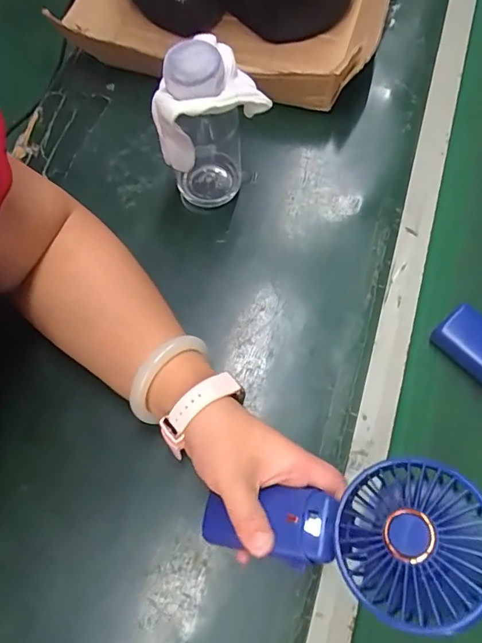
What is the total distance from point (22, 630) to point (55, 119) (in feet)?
1.516

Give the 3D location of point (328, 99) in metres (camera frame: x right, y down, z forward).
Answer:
(0.087, -0.220, 0.456)

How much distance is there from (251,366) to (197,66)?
23.4 centimetres

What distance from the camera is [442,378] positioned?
424 millimetres

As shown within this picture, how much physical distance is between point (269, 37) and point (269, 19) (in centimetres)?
1.9

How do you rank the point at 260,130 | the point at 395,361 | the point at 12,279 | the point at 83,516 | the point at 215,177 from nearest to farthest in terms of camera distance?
the point at 12,279, the point at 83,516, the point at 395,361, the point at 215,177, the point at 260,130

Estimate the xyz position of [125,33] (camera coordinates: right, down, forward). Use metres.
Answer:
(-0.126, -0.315, 0.502)

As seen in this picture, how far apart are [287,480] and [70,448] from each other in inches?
7.15

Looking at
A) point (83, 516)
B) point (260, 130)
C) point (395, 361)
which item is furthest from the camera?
point (260, 130)

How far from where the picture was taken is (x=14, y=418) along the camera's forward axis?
0.366m

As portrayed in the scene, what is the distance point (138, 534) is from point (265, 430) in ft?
0.455

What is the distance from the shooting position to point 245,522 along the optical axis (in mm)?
292

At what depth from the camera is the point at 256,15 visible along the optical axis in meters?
0.511

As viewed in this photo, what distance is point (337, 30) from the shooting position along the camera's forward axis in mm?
491

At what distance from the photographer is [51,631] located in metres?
0.336

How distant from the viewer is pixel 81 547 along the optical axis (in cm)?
35.4

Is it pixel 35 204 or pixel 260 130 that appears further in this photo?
pixel 260 130

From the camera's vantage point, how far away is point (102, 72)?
19.80 inches

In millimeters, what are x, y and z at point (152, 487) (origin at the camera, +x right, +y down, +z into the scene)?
(-71, 134, 370)

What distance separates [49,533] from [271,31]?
1.797 ft

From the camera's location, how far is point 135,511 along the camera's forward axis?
364 millimetres
